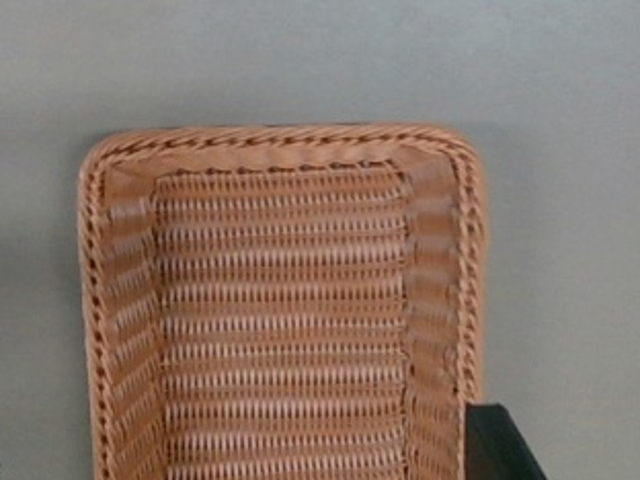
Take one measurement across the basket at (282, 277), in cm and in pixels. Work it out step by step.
Actual span ≈ 24.3 cm
Opposite edges: (89, 373), (476, 373)
Span in the image = 476 - 89 = 387 px
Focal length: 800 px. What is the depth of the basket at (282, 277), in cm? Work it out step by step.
Distance from the camera = focal length · actual span / span in the image = 800 · 24.3 / 387 = 50.2 cm
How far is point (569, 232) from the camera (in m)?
0.54
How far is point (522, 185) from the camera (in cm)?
53.7
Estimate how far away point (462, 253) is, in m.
0.48
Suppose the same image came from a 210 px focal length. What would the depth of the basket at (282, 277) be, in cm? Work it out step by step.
Distance from the camera = focal length · actual span / span in the image = 210 · 24.3 / 387 = 13.2 cm
